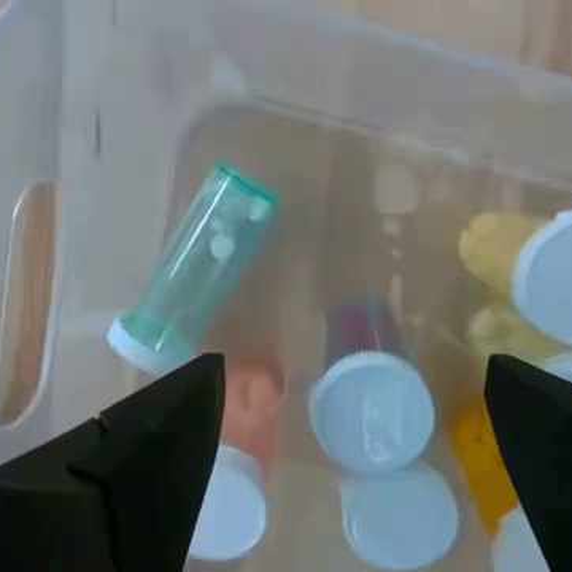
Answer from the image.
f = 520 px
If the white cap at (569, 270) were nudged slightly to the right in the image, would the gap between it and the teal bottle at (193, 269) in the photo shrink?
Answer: no
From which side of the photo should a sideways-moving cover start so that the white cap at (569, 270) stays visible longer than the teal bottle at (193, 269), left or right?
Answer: left
